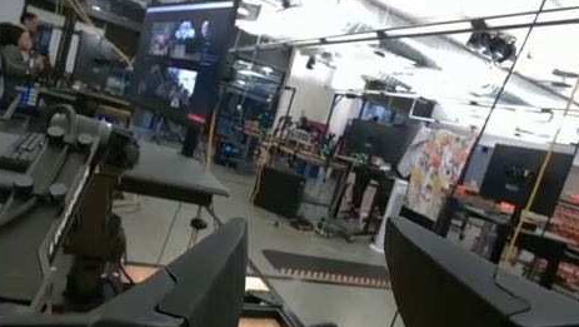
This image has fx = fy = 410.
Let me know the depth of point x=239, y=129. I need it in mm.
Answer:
I'd estimate 5501 mm.
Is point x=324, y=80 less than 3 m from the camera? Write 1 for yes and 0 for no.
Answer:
0
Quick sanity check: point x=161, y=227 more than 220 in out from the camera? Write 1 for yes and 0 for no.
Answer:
0
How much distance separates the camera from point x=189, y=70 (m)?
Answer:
Approximately 1.164 m.
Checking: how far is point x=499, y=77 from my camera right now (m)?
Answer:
I'd say 4.890 m.
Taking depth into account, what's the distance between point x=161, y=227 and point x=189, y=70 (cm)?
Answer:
They're about 256.3 cm apart.
